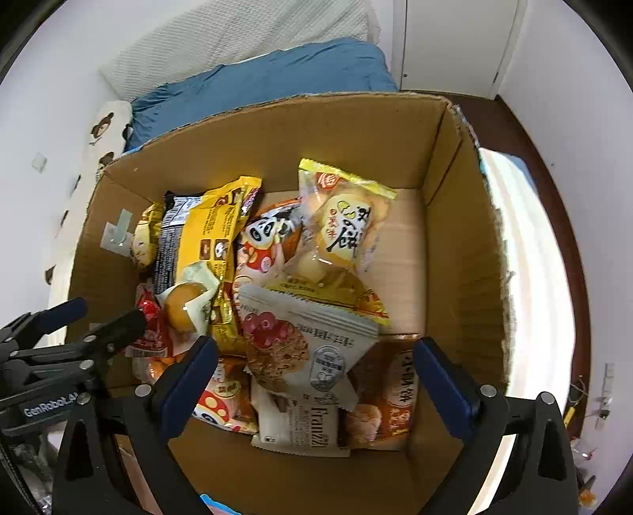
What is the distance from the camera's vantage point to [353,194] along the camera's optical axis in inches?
6.70

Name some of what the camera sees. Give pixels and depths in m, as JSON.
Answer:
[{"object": "large yellow-and-black bag", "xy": [205, 234], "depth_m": 0.198}, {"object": "yellow packet", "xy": [344, 222], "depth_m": 0.159}]

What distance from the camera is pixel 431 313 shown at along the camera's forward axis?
178 millimetres

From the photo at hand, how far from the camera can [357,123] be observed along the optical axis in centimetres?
14.3

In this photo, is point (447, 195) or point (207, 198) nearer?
point (447, 195)

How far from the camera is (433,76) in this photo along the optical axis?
104.6cm

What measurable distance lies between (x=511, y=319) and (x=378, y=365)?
0.107 meters

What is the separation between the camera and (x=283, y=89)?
816 millimetres

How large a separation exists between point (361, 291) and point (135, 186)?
268 mm

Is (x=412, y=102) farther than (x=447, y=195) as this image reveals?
No

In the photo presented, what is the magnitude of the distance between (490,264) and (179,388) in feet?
0.470

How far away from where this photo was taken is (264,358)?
0.127 m

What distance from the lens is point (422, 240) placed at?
0.652 feet

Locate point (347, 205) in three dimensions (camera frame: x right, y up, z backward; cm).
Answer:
(2.3, 4.5, -16.5)

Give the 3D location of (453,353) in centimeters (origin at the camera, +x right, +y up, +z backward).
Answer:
(8.8, -5.2, -13.0)

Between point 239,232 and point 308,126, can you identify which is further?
point 239,232

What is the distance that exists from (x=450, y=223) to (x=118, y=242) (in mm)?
332

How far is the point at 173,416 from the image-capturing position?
2.46 inches
